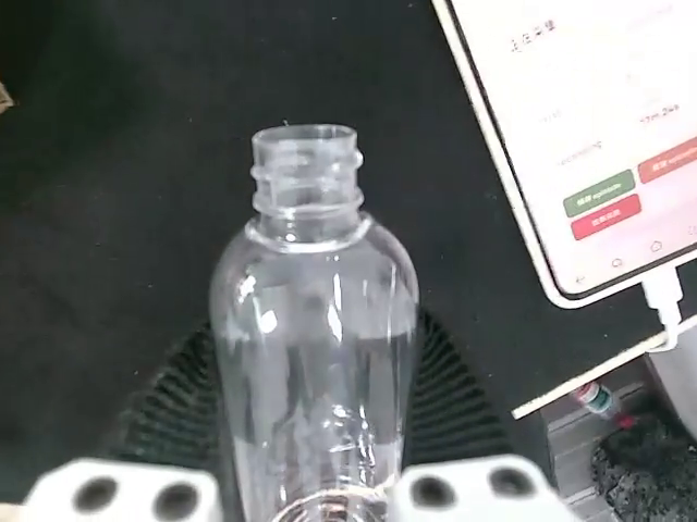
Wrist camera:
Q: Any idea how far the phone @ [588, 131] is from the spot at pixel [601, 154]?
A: 0.010 m
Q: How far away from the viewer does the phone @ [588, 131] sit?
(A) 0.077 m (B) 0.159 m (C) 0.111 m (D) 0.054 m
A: (B)
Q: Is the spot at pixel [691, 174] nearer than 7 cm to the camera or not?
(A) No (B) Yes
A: (A)
